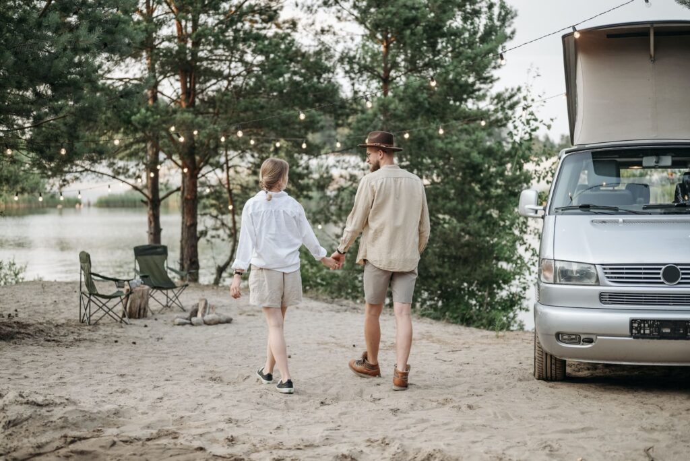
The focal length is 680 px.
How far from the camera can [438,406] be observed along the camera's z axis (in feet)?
16.0

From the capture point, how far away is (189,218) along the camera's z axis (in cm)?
1694

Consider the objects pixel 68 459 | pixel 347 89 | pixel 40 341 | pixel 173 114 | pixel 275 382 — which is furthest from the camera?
pixel 347 89

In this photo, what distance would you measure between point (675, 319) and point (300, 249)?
1497 cm

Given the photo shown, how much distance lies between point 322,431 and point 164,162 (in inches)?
540

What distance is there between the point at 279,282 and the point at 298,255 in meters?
0.30

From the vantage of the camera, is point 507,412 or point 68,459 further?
point 507,412

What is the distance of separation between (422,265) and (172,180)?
7.14m

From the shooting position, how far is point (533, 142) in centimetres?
1764

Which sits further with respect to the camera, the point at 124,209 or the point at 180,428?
the point at 124,209

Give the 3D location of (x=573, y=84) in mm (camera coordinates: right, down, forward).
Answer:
(2169, -1387, 6449)

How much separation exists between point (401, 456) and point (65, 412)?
7.32 feet

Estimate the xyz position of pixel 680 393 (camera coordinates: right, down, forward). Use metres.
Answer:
(2.56, 1.25, 5.17)

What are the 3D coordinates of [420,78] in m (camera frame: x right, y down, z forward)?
(1.89, -3.80, 16.95)

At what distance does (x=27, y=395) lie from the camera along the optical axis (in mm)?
4797

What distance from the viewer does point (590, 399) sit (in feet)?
16.4

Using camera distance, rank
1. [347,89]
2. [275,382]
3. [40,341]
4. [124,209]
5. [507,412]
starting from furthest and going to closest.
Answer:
[124,209], [347,89], [40,341], [275,382], [507,412]

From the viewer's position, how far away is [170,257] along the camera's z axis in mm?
26266

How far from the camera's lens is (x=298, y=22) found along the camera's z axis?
1680 centimetres

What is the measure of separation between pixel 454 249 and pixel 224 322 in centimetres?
908

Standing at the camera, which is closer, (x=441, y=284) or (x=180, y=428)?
(x=180, y=428)

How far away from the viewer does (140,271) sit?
10.8m

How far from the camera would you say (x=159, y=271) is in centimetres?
1079
